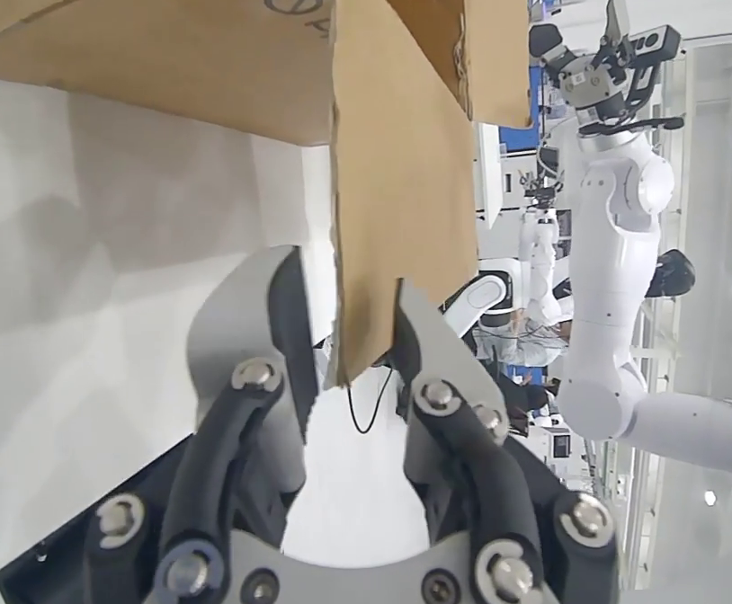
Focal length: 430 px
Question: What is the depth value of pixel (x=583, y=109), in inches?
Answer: 21.3

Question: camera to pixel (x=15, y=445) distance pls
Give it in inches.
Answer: 6.9

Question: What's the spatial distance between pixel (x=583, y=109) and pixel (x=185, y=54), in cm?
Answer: 53.3

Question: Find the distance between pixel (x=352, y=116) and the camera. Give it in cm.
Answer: 12.1

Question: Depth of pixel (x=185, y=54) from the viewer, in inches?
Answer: 6.5

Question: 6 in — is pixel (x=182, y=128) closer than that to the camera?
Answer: No.

